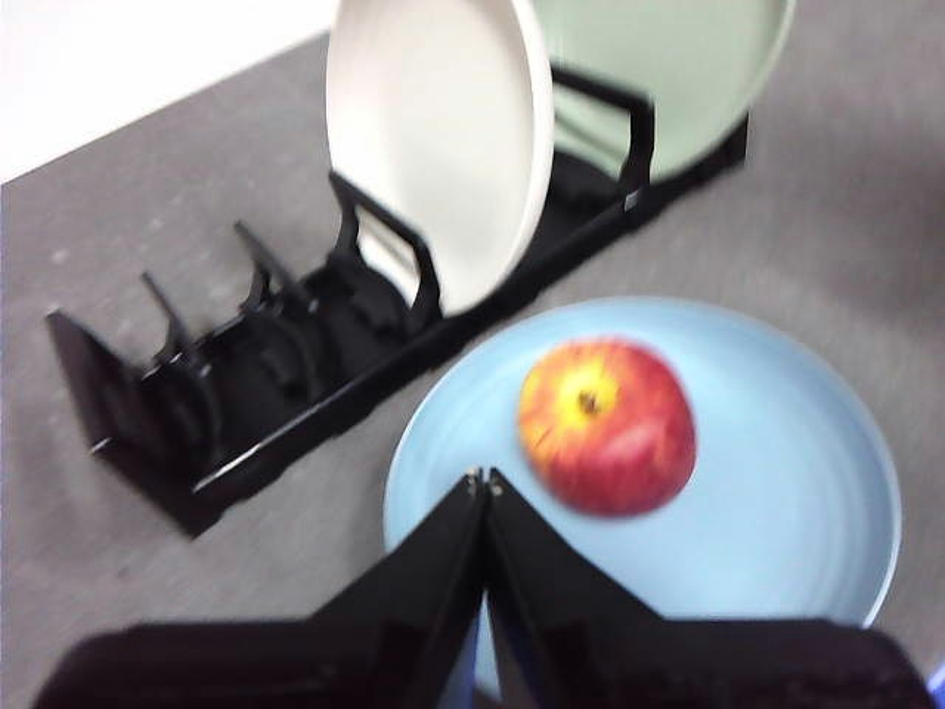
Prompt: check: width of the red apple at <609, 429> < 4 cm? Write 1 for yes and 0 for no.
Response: 0

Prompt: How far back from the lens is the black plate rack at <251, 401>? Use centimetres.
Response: The depth is 35.5 cm.

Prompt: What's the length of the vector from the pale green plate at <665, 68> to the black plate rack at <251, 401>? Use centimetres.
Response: Straight line: 30.0 cm.

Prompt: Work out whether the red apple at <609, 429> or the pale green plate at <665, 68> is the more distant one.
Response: The pale green plate, it's more distant.

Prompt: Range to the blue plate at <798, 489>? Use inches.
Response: 10.7 in, roughly.

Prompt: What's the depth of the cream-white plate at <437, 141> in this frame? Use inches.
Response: Roughly 14.7 in from the viewpoint.

